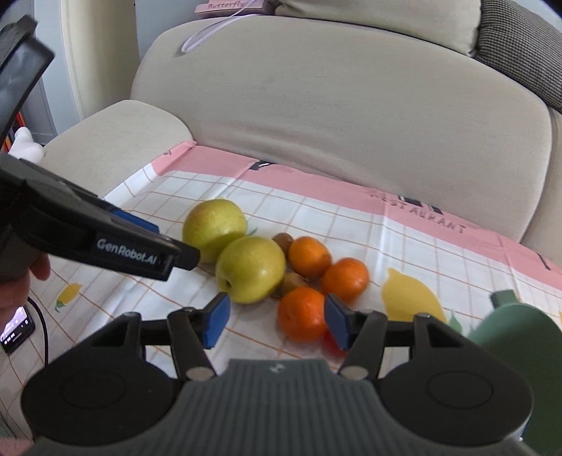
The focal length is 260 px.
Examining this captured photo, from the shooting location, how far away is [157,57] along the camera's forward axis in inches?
19.31

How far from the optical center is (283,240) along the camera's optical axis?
280mm

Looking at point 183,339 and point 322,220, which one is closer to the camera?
point 183,339

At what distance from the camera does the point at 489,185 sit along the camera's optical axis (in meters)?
0.355

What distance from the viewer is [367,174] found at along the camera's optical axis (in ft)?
1.445

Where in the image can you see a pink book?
(228, 6)

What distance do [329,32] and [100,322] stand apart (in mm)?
565

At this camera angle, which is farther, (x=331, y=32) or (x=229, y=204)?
(x=331, y=32)

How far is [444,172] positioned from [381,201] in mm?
148

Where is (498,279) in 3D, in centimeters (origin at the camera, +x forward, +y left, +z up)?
(27.2, -31.5, -6.3)

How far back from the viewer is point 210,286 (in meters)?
0.262

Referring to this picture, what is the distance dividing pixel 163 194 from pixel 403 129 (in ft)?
1.348

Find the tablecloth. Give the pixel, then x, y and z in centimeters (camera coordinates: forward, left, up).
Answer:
[417,210], at (37.3, -22.2, 4.0)

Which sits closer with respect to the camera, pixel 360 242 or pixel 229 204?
pixel 229 204

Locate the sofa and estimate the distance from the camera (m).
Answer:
(351, 105), 0.402 m

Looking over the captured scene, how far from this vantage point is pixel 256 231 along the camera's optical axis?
1.050ft

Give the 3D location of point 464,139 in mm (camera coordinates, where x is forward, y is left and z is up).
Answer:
(348, -324, 166)

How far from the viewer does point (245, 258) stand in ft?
0.731

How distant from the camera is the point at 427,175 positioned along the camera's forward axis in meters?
0.399

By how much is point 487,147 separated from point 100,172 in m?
0.693
